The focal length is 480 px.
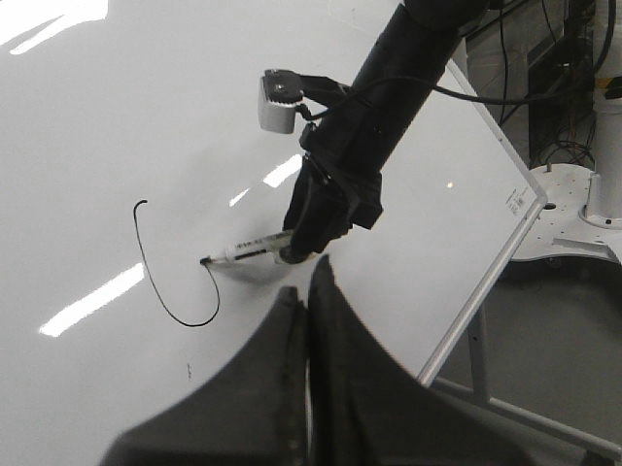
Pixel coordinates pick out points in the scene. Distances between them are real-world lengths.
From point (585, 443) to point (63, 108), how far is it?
4.152ft

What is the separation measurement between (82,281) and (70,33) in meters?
0.228

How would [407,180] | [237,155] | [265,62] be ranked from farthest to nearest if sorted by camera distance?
[407,180] > [265,62] > [237,155]

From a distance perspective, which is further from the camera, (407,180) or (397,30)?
(407,180)

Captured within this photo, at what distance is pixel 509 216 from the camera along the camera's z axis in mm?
703

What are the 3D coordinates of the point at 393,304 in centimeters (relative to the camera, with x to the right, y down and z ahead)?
(8.9, 10.2, 52.4)

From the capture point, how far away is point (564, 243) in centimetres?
177.7

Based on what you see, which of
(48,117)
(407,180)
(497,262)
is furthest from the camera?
(497,262)

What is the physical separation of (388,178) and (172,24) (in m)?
0.298

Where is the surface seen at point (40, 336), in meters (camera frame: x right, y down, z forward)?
(-0.193, 0.089, 0.342)

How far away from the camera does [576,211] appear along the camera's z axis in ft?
6.387

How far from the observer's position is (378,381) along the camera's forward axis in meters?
0.078

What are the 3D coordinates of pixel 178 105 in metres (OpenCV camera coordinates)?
(-0.130, -0.104, 0.467)

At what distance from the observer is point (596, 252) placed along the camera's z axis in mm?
1680

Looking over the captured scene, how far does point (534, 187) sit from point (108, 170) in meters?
0.649

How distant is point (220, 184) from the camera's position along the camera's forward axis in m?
0.462

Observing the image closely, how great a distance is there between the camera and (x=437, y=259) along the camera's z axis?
58.7cm

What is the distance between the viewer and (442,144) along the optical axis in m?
0.669

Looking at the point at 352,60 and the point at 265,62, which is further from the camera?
the point at 352,60

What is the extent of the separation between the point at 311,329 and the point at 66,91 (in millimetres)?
387

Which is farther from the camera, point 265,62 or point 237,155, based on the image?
point 265,62

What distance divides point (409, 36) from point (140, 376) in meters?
0.318

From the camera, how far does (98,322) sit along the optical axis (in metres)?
0.365
